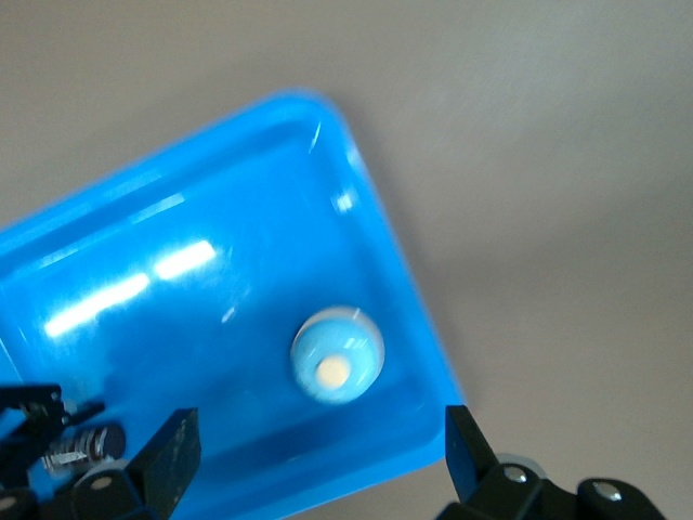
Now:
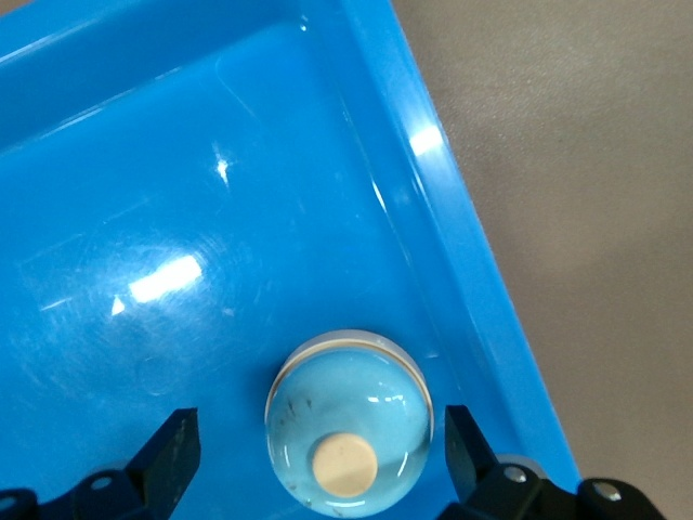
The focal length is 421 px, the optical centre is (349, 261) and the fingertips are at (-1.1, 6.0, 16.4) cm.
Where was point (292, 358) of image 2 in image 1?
[306, 323]
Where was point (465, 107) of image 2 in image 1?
[398, 184]
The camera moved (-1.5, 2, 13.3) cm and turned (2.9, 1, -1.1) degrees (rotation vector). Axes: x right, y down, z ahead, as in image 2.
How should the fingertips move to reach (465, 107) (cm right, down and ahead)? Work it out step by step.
Match in image 1: (398, 184)
Lens distortion: small
Corrected for the turn = (398, 184) rotated by (-2.9, -1, 1.1) degrees = (391, 207)
Disparity in y = 207 - 107 = 100 px
Pixels from centre = 207 - 261 = -54 px
Depth = (focal length · move down - pixels from centre · move ahead) / disparity = (421 · 2 - (-54) · 13.3) / 100 = (842 - (-718.2)) / 100 = 1560.2 / 100 = 15.6 cm
Right of the camera = (x - centre x) · depth / focal length = (465 - 349) · 15.6 / 421 = 4.3 cm
Down from the camera = (y - centre y) · depth / focal length = (107 - 261) · 15.6 / 421 = -5.7 cm
Offset = (right, down, depth) - fingertips = (4.3, -5.7, 15.6) - (-1.1, 6.0, 16.4) = (5.4, -11.7, -0.8) cm
Between the fingers? no
